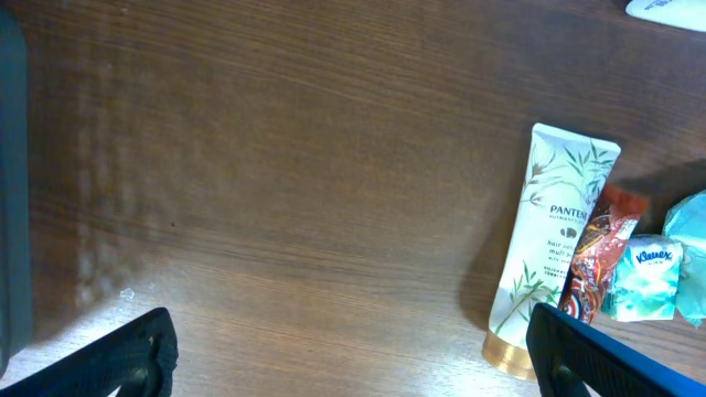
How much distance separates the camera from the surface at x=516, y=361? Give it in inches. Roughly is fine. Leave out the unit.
12

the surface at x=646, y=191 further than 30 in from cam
No.

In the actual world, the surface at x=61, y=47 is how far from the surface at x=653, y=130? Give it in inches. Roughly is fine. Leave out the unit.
20

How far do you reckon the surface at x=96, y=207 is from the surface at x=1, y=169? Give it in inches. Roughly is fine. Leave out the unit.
3

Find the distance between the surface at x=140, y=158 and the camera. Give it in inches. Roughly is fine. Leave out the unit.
12

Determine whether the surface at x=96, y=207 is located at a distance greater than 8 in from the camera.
Yes.

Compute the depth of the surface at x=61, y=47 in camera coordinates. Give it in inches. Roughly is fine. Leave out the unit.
12

